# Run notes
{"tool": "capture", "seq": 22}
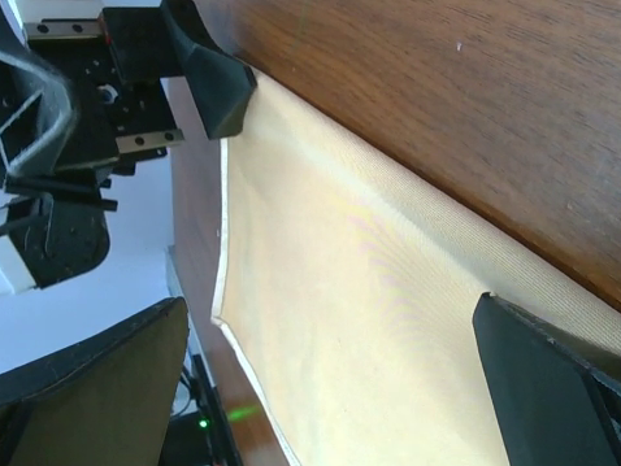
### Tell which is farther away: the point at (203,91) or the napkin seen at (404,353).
the point at (203,91)

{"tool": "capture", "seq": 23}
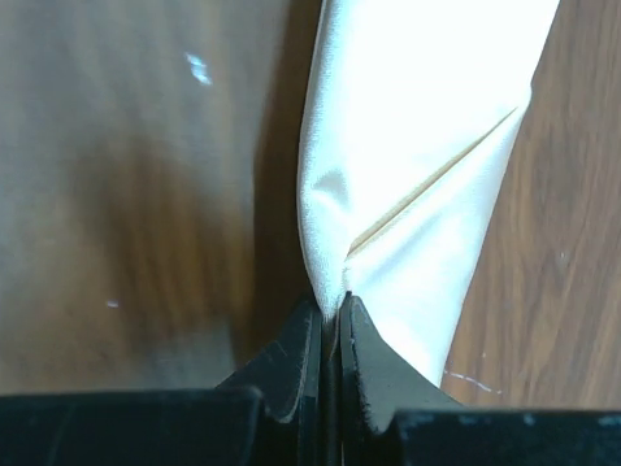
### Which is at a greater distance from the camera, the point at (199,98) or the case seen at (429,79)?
the case seen at (429,79)

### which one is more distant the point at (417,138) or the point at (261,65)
the point at (417,138)

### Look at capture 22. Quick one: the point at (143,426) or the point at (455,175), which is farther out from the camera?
the point at (455,175)

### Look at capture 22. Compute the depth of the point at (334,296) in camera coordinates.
approximately 25.0 cm

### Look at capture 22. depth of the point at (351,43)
approximately 20.5 cm

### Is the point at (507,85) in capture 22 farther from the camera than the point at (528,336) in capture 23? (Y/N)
N

